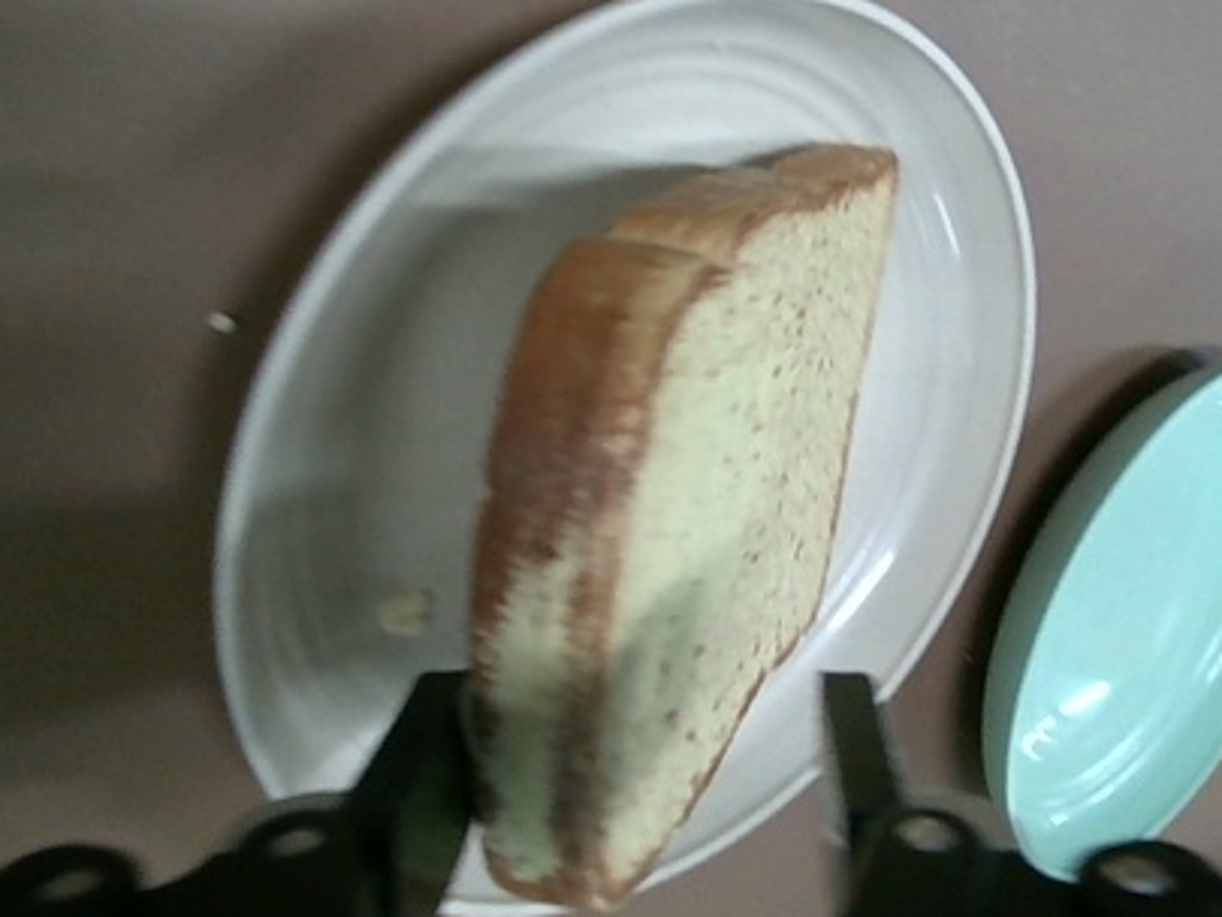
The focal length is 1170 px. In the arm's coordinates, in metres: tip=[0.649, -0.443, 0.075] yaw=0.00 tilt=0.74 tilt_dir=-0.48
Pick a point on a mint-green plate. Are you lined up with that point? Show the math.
Mint-green plate: at (1169, 571)
Spot straight below the gripper: (645, 732)
Offset right in the picture ≈ 0.286 m
Offset up in the picture ≈ -0.152 m (measured parallel to the ground, though from here the point appears above the landing spot)
Picture right, in the arm's axes = (cos(yaw), sin(yaw)) = (cos(0.00), sin(0.00)) = (1.000, 0.000)
Picture up, in the arm's axes = (-sin(yaw), cos(yaw)) = (0.000, 1.000)
Move = offset right * picture right + offset up * picture up = 0.286 * (1.000, 0.000) + (-0.152) * (0.000, 1.000) = (0.286, -0.152) m
Goal = tip + move = (0.649, -0.443) + (0.286, -0.152) = (0.935, -0.595) m
Distance to move = sqrt(0.286^2 + (-0.152)^2) = 0.324 m
Lined up (within 0.02 m)? 0.324 >= 0.02, so no
